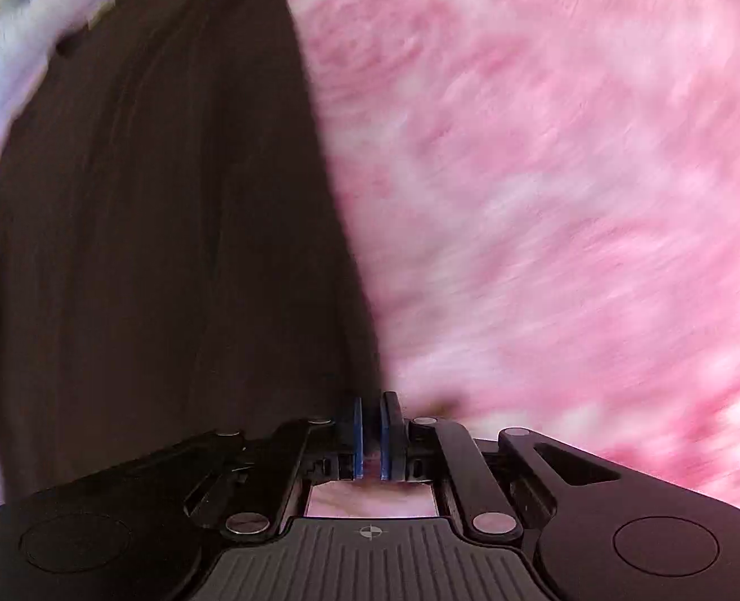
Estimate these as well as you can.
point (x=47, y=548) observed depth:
4.0 centimeters
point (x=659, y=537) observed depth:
4.7 centimeters
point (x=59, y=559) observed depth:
3.9 centimeters
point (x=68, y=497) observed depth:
5.4 centimeters
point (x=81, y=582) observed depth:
3.7 centimeters
